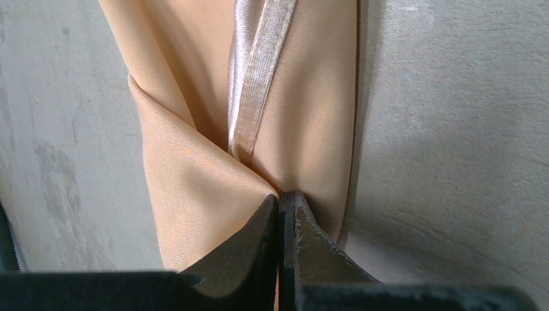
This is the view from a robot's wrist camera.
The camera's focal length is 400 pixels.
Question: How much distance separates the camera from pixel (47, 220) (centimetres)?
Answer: Close to 38.6 cm.

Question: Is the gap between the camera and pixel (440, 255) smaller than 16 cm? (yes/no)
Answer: yes

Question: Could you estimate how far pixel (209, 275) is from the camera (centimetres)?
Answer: Around 8.0 cm.

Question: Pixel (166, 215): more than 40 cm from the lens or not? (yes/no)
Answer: no

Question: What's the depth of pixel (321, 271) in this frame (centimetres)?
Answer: 8.2 cm.

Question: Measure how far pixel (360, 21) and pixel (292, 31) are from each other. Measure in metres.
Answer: Straight line: 0.022 m.

